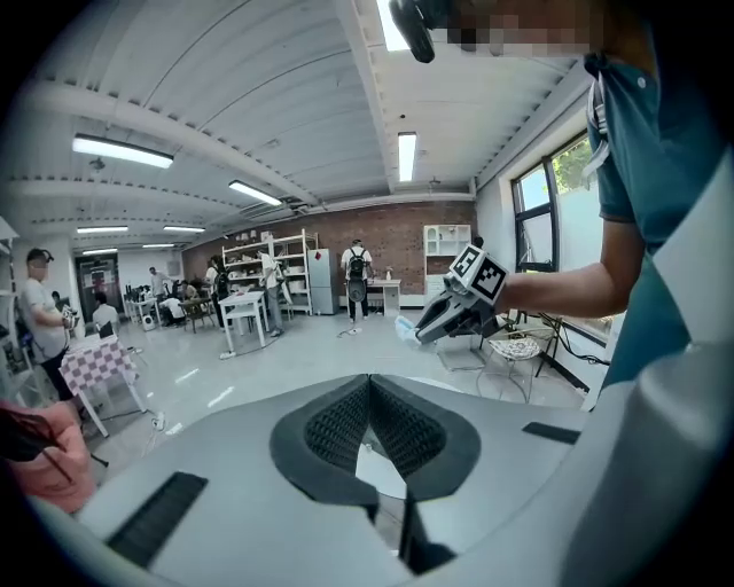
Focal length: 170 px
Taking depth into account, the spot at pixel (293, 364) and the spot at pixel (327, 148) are 4.5 m apart.
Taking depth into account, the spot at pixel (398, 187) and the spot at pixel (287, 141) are 3.9 m apart.
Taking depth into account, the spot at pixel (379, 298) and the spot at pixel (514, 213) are 5.0 m apart.
